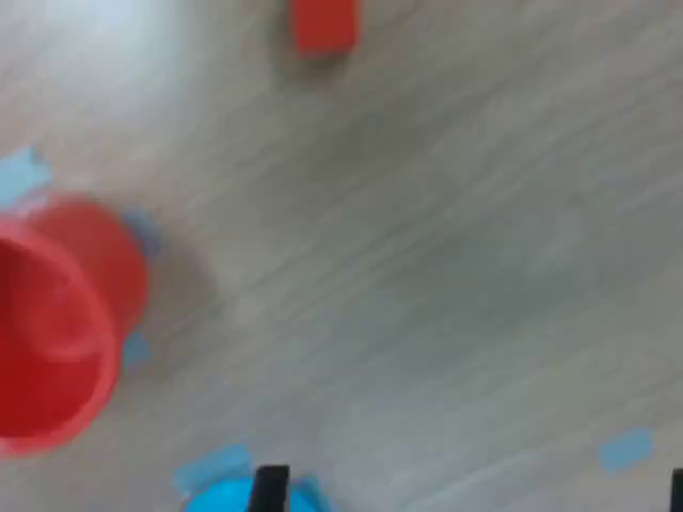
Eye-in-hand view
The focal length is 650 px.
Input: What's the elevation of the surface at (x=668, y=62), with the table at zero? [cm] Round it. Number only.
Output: 0
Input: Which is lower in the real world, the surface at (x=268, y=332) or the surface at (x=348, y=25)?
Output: surface at (x=268, y=332)
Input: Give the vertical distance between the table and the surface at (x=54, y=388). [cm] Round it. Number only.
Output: 3
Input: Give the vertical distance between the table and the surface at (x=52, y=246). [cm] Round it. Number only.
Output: 7
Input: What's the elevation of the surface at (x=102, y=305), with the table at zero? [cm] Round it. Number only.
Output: 7
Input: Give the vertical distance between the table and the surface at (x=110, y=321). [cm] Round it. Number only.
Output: 7
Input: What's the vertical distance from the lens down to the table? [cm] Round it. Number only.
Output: 30
